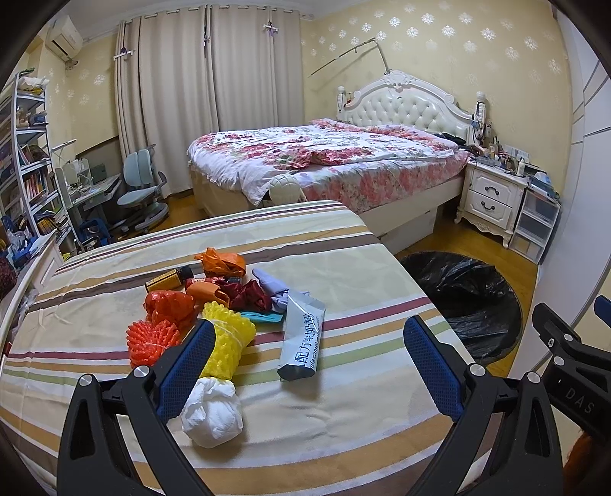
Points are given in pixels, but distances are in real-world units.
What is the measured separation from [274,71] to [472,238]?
10.002 feet

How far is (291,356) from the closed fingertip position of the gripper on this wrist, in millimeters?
64

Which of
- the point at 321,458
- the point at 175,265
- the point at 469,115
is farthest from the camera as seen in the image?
the point at 469,115

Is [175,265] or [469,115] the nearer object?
[175,265]

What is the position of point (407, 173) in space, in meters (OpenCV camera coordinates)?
(0.482, -0.406, 1.019)

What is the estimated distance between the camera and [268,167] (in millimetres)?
725

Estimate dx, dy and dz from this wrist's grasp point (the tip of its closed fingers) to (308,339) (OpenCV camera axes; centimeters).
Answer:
(0.0, 3.5, 5.8)

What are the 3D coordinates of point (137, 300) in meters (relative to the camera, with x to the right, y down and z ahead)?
(-0.242, 0.061, 0.264)

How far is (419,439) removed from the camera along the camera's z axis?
0.410ft

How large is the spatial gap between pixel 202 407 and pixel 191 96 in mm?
3014

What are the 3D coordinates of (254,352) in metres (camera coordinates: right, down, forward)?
(-0.051, 0.090, 0.204)

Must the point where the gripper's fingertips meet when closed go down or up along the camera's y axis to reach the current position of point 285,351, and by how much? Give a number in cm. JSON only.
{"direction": "down", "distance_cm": 4.6}

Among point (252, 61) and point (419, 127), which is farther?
point (252, 61)

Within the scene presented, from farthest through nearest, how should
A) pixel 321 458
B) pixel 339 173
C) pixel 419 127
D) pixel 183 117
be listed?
pixel 183 117 → pixel 419 127 → pixel 339 173 → pixel 321 458

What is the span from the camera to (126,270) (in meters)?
0.323

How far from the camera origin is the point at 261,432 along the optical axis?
0.140 metres

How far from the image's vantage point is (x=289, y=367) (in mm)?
166

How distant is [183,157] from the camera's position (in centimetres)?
233.8

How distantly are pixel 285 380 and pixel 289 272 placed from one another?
5.84 inches

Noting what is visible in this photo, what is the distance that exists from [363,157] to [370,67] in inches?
88.12

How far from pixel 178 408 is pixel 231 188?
828mm

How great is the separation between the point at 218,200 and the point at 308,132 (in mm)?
1157

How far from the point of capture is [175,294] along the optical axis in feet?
0.696

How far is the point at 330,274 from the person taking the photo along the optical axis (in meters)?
0.295

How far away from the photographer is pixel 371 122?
2346 mm

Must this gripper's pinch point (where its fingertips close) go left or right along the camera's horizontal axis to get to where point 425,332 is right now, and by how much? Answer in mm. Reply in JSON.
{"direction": "right", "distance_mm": 51}

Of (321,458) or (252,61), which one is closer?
(321,458)
